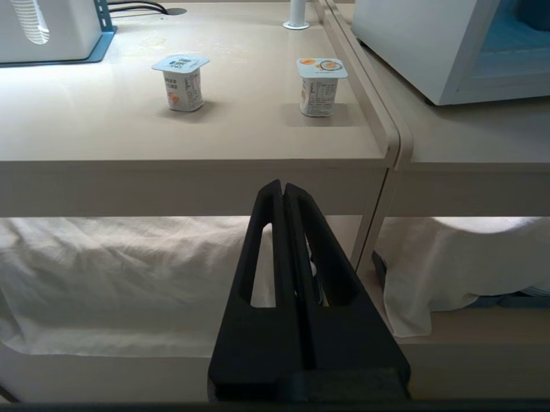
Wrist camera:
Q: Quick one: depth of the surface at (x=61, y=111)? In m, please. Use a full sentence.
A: From where the picture was taken, the surface at (x=61, y=111) is about 0.513 meters away.
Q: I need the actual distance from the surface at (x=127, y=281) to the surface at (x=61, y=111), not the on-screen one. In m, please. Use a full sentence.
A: Taking depth into account, the surface at (x=127, y=281) and the surface at (x=61, y=111) are 0.381 meters apart.
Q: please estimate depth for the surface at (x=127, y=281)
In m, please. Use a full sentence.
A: The image puts the surface at (x=127, y=281) at a depth of 0.756 meters.
